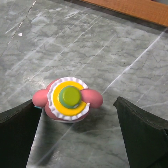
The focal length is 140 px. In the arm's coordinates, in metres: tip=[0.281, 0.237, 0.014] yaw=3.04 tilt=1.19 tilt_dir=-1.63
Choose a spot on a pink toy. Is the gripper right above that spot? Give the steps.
Pink toy: at (68, 99)
Spot straight below the gripper: (78, 100)
Gap right in the picture ≈ 0.000 m
Gap up in the picture ≈ -0.010 m
Picture right, in the arm's axes = (cos(yaw), sin(yaw)) = (cos(3.04), sin(3.04)) = (-0.995, 0.101)
Picture up, in the arm's axes = (-sin(yaw), cos(yaw)) = (-0.101, -0.995)
Move = gap right × picture right + gap up × picture up = 0.000 × (-0.995, 0.101) + (-0.010) × (-0.101, -0.995) = (0.001, 0.010) m
Target = tip + move = (0.281, 0.237) + (0.001, 0.010) = (0.282, 0.247) m
Distance to move = √(0.001² + 0.010²) = 0.010 m
Lined up (within 0.02 m)? 0.010 < 0.02, so yes
